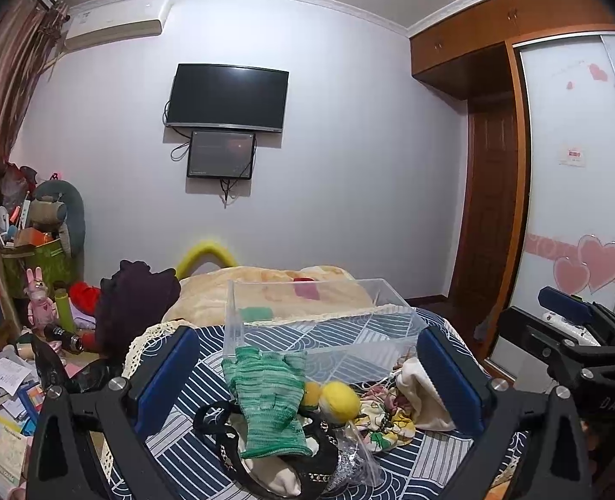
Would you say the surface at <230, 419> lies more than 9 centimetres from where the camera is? Yes.
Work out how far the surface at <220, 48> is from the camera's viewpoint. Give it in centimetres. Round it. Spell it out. One hundred thirty-one centimetres.
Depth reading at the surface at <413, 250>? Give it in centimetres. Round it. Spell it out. Two hundred seventeen centimetres.
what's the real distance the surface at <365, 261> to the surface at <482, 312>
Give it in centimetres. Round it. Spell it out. One hundred seventeen centimetres.
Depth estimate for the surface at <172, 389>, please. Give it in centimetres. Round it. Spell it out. Eight centimetres.
